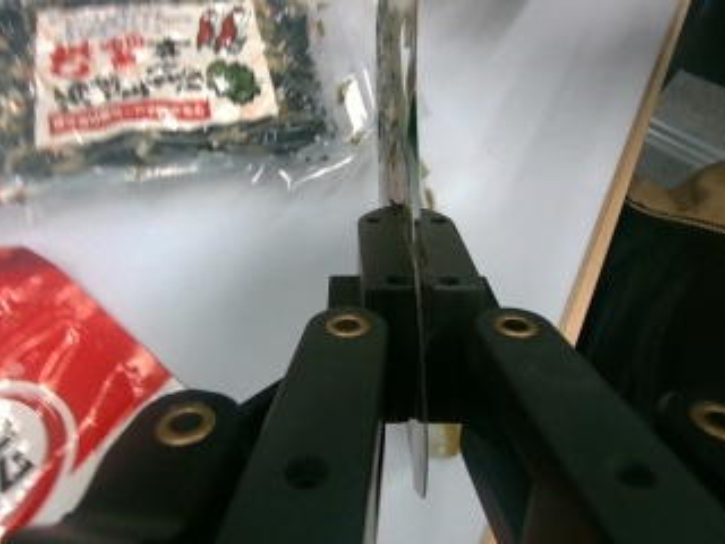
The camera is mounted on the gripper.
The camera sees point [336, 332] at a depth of 8.0 cm.
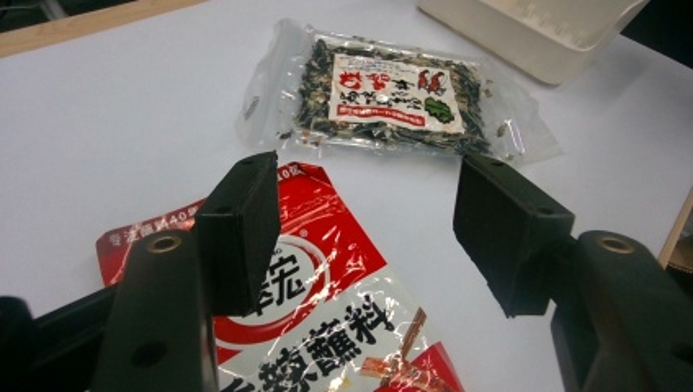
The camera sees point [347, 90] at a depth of 32.3 cm.
